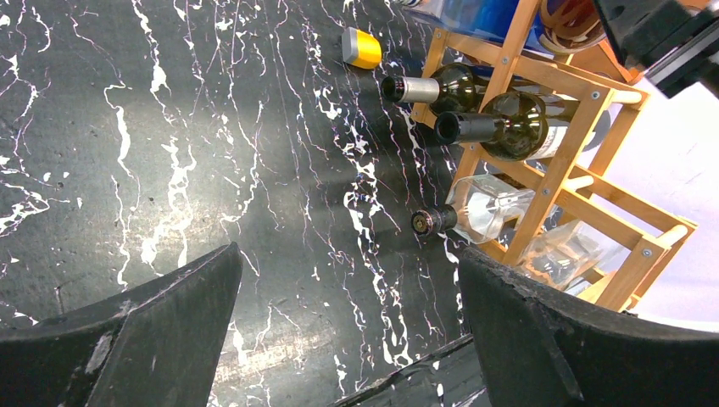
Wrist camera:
Question: If this photo were flipped vertically, which side would the bottle located at (520, 125) be on, left or right?
Answer: right

Question: Cutting the print down the middle and keeping only the left piece, would you still have most of the wine rack located at (565, 186)?
Answer: no

